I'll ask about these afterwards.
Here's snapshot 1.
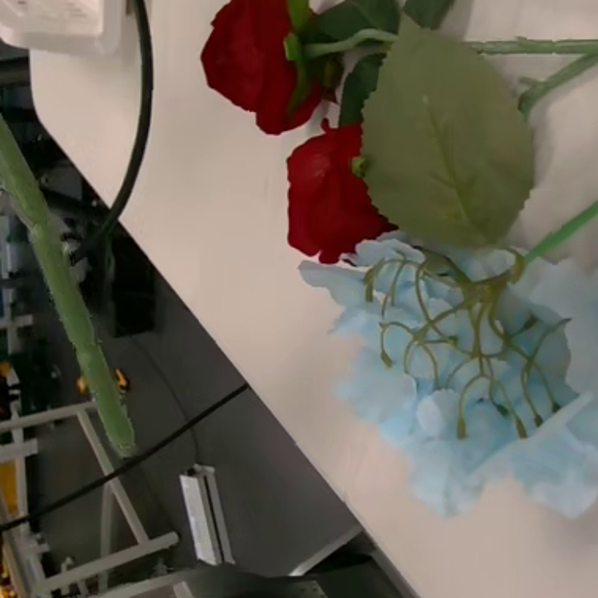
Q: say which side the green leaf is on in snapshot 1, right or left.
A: right
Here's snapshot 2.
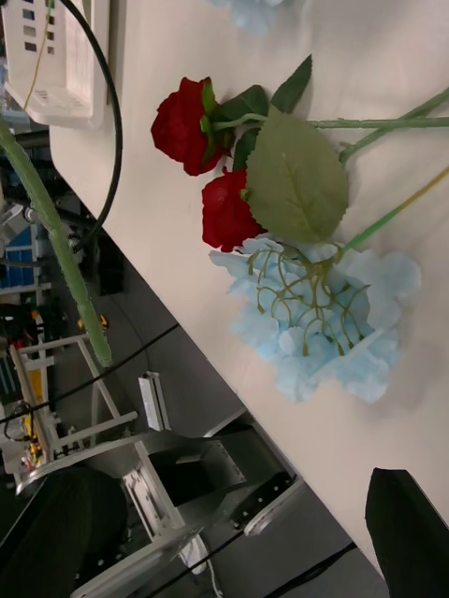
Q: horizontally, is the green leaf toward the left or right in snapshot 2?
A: right
